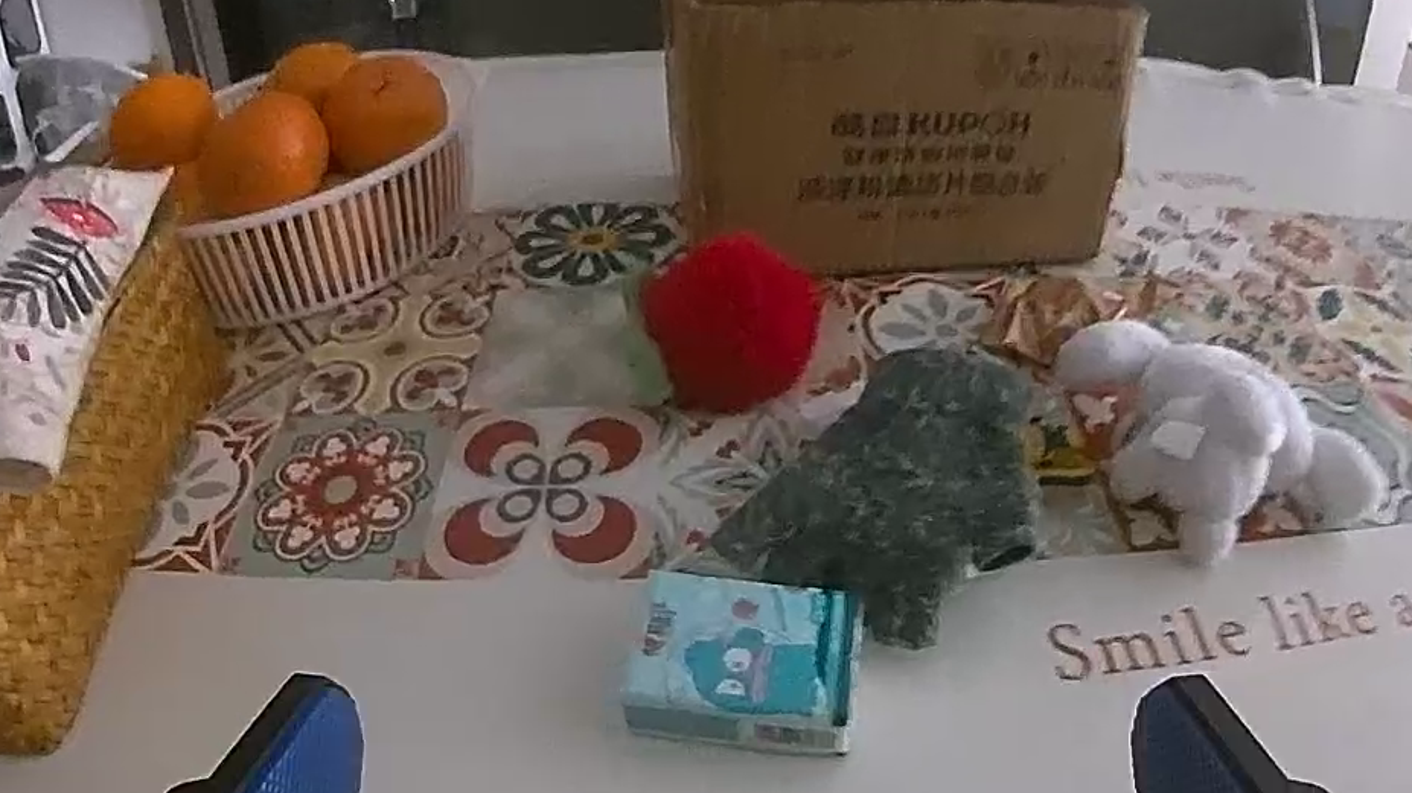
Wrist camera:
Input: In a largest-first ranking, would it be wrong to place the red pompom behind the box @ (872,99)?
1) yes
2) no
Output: 2
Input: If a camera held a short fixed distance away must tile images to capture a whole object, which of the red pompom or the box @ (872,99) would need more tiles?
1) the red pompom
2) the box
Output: 2
